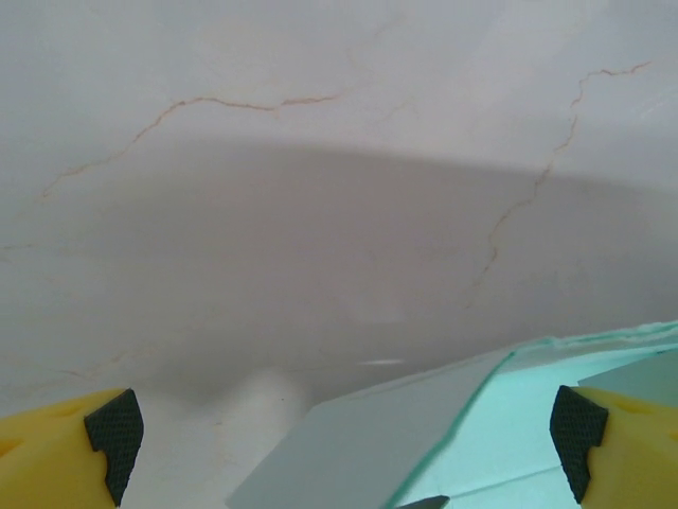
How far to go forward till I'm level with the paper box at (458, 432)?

50 mm

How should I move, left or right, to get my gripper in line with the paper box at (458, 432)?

Right

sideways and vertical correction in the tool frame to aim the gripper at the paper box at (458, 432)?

Right by 46 mm, down by 64 mm

